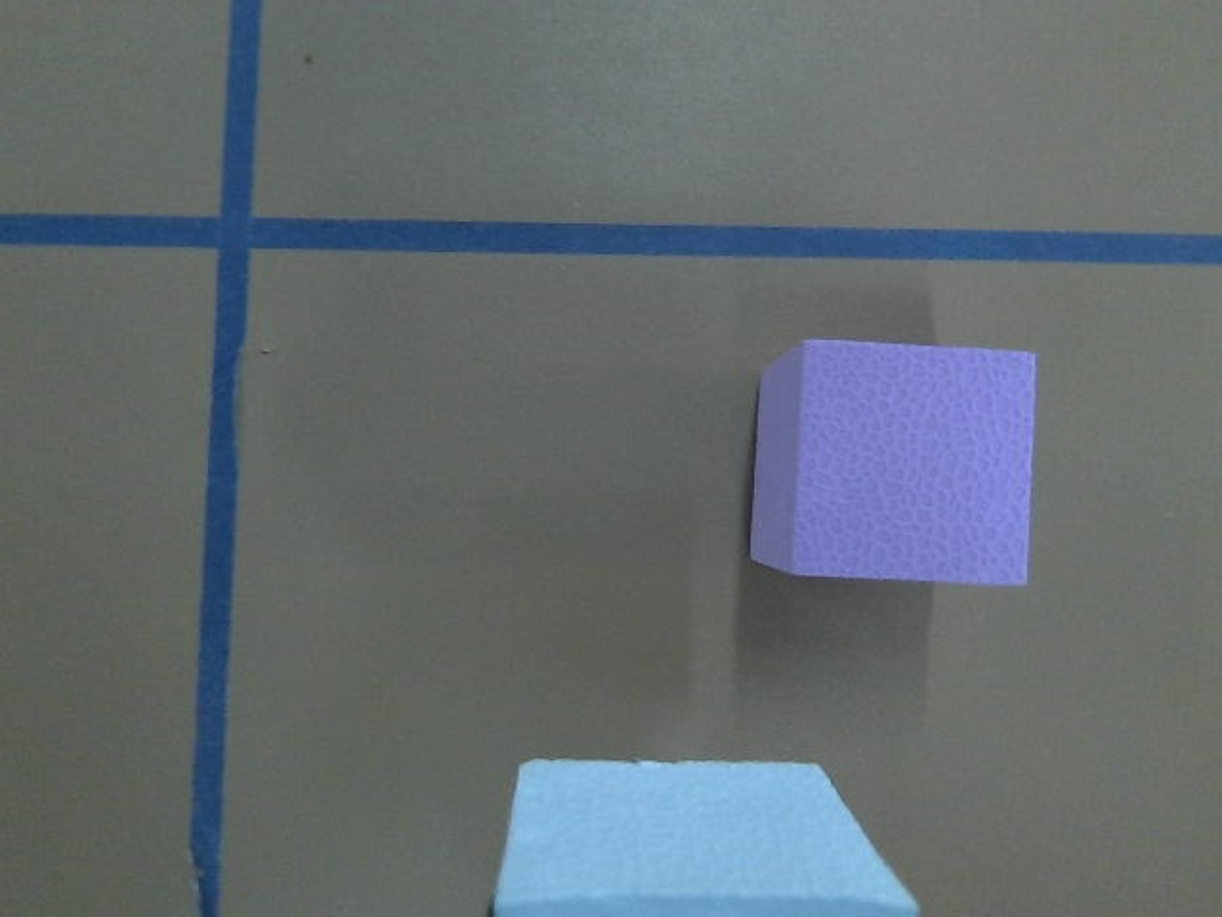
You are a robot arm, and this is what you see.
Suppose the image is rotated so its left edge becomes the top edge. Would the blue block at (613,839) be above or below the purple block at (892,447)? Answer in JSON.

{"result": "above"}

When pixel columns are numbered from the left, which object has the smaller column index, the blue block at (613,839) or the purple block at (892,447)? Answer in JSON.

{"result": "the blue block"}

